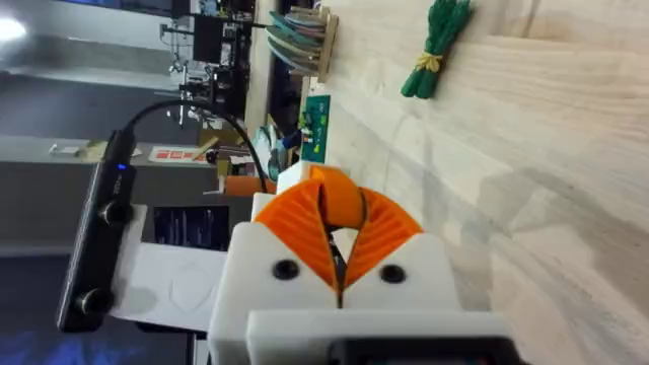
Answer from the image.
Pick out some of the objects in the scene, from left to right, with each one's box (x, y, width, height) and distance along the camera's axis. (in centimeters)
1. black monitor: [193, 15, 30, 49]; 556.7 cm
2. plate: [285, 13, 41, 15]; 66.6 cm
3. plate: [294, 25, 32, 14]; 67.8 cm
4. green circuit board: [300, 95, 31, 68]; 75.7 cm
5. green vegetable bundle: [401, 0, 70, 99]; 33.6 cm

